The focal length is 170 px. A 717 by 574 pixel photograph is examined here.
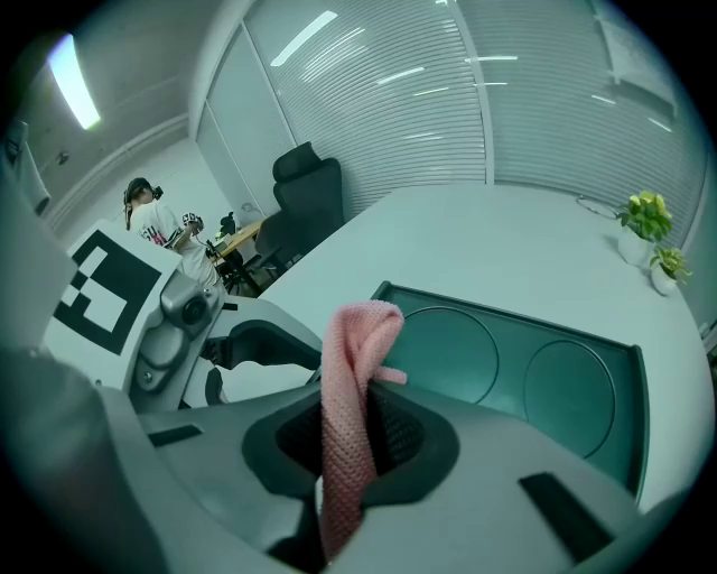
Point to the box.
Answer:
(527, 360)

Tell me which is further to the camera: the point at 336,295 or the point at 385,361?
the point at 336,295

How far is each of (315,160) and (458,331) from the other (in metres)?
1.08

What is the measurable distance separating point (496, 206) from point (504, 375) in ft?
1.64

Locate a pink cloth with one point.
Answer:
[348,392]

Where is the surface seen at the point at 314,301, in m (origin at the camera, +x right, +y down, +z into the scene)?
(-0.082, 0.018, 0.307)

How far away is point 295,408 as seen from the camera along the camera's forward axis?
0.194 feet

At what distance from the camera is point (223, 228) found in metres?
1.98

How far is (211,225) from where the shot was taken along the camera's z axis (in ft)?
6.58

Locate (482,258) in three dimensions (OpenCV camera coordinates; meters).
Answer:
(0.211, -0.057, 0.247)

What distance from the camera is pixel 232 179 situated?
1564mm

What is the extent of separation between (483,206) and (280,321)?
0.55 metres

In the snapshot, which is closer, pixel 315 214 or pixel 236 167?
pixel 315 214

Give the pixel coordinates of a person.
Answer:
[157,219]

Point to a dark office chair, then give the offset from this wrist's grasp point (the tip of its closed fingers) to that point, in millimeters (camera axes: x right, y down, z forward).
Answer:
[307,203], offset (-308, -600, 848)

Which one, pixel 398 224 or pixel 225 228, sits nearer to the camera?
pixel 398 224

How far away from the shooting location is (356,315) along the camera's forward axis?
97mm

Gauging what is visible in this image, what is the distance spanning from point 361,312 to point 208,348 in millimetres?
110

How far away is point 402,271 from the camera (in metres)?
0.29

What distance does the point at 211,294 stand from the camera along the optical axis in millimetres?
97

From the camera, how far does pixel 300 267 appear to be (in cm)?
43.4
